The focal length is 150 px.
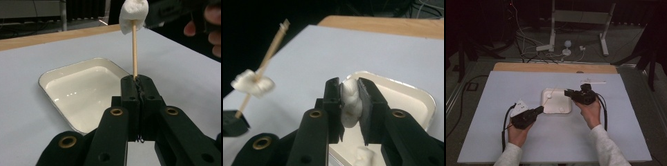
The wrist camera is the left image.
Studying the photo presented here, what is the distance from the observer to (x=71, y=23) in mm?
2177

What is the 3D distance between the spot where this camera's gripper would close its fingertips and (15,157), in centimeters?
15.6

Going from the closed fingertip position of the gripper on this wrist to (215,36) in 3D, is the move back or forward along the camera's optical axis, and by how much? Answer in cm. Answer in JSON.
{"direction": "forward", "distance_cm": 7.2}

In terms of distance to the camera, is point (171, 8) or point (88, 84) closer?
point (171, 8)

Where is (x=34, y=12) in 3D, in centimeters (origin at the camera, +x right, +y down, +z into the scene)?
(-74.8, -70.4, 153.7)

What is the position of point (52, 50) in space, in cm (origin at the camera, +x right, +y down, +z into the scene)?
(-13.5, -7.5, 36.0)

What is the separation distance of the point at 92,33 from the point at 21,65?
10.36 inches

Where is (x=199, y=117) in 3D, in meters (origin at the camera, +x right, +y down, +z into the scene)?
(0.158, 0.062, 0.255)

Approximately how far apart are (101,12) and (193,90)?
2.43 m

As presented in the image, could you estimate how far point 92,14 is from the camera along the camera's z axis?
2355 mm

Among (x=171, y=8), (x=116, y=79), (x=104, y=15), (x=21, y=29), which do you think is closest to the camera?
(x=171, y=8)

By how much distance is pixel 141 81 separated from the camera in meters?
0.10

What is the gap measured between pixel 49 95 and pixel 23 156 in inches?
3.75

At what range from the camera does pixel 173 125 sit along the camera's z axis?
6.2 centimetres

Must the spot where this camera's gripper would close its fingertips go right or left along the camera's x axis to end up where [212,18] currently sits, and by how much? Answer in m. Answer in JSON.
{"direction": "right", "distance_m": 0.102}

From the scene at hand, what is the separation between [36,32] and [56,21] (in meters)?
0.43

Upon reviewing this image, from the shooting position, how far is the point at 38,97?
0.803ft

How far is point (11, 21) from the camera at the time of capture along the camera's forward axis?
1750 millimetres

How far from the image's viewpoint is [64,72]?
28.8cm

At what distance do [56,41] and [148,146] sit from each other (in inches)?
13.25

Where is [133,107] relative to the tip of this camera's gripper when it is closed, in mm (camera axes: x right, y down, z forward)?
(-5, 5, -33)

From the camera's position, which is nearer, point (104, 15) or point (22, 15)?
point (22, 15)

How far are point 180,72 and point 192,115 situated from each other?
5.44 inches

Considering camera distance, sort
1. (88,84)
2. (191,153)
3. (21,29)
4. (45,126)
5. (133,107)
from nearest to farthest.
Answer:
(191,153), (133,107), (45,126), (88,84), (21,29)

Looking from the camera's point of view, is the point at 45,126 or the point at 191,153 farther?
the point at 45,126

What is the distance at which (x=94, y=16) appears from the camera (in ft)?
7.89

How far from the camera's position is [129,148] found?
0.20m
